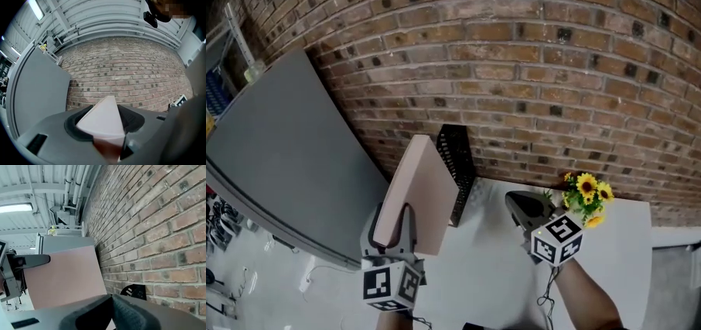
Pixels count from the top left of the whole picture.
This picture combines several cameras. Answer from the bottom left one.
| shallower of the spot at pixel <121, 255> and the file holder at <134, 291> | The file holder at <134, 291> |
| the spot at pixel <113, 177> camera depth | 62.5 centimeters |
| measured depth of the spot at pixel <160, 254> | 28.1 centimeters |
